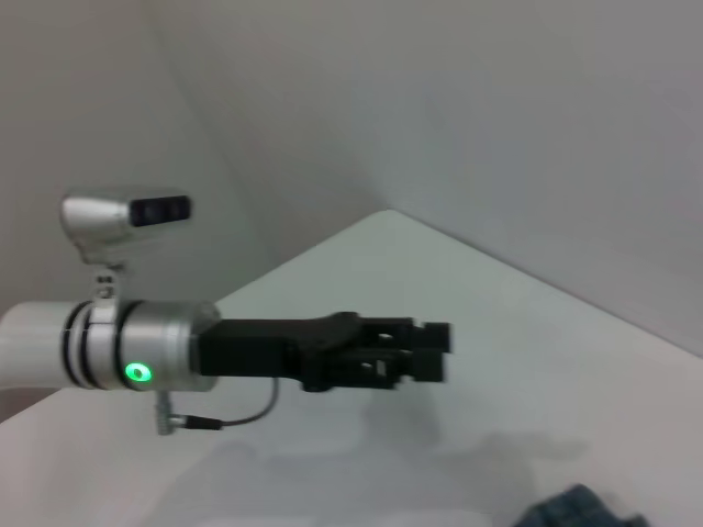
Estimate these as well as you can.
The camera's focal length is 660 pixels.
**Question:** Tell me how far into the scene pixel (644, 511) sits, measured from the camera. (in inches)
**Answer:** 17.1

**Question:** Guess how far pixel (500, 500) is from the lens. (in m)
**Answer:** 0.474

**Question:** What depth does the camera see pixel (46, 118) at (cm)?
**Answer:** 119.1

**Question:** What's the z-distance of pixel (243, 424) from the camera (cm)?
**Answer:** 63.0

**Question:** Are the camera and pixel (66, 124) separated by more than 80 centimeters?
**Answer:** Yes

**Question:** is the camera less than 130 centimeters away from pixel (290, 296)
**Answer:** Yes

